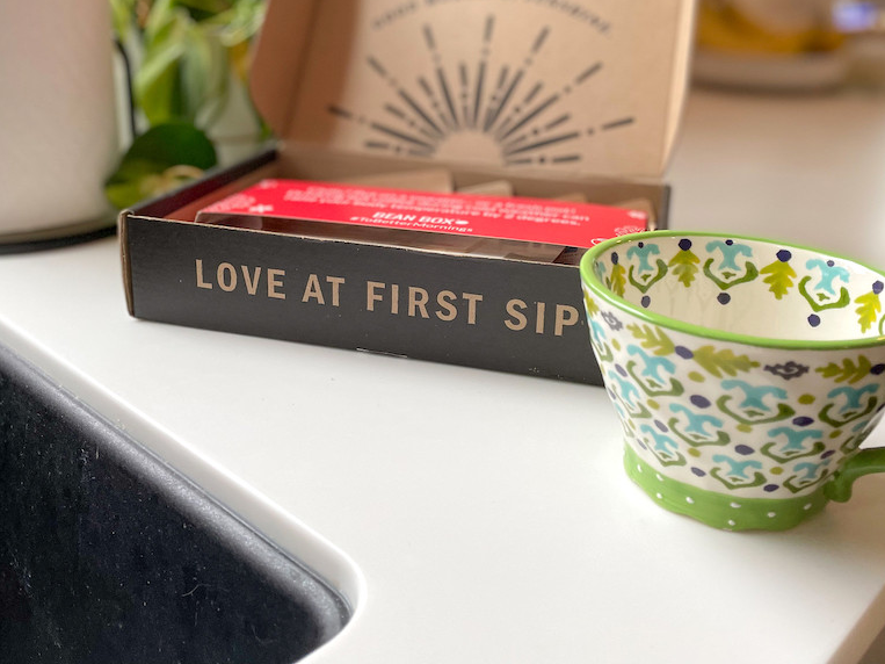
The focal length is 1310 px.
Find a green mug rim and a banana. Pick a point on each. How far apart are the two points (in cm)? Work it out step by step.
Green mug rim: pixel (742, 337), depth ≈ 43.6 cm
Banana: pixel (752, 30), depth ≈ 142.5 cm
Gap across the image ≈ 34.9 cm
Depth gap = 142.5 - 43.6 = 98.9 cm
Distance = sqrt(gap across the image^2 + depth gap^2) = sqrt(34.9^2 + 98.9^2) = 104.9 cm
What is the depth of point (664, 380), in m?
0.448
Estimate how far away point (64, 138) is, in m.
0.678
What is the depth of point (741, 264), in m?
0.515
